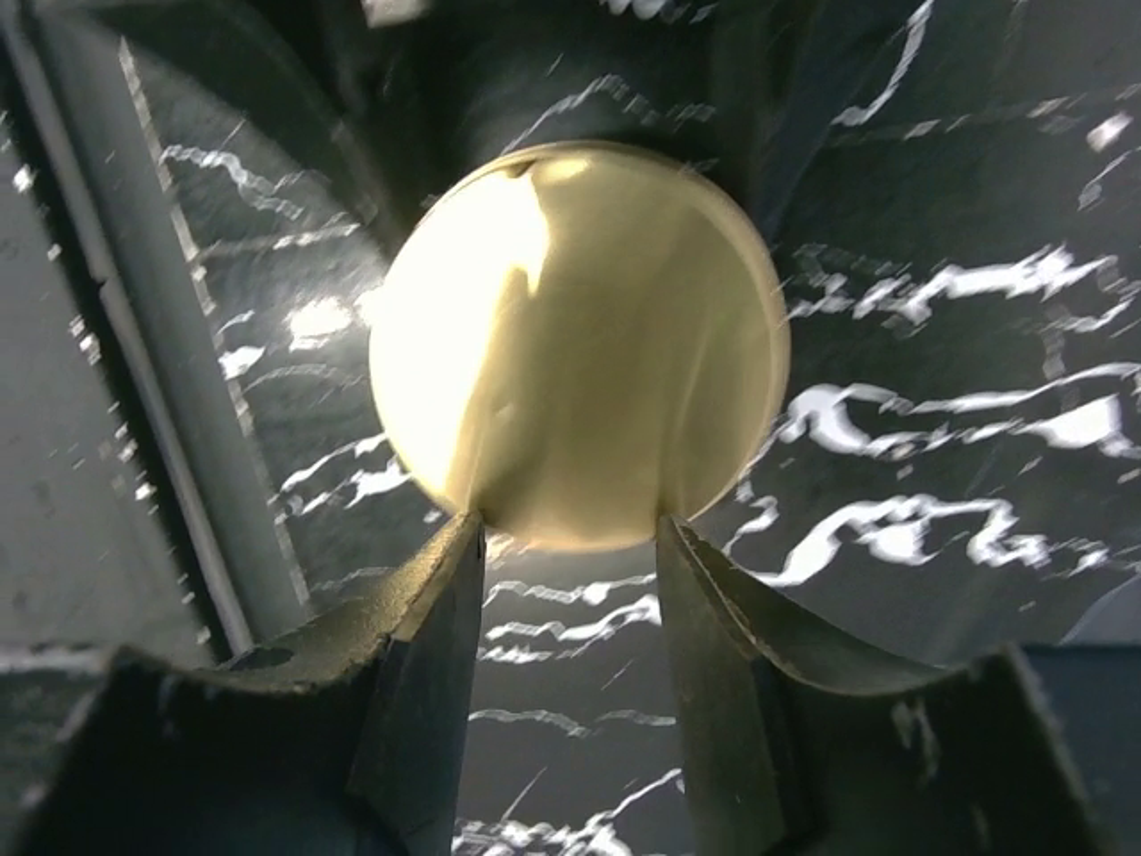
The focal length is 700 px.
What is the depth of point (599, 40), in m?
0.181
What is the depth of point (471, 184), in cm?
12.9
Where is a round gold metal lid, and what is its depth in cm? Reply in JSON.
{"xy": [580, 355], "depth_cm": 13.7}
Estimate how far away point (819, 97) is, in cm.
12.9
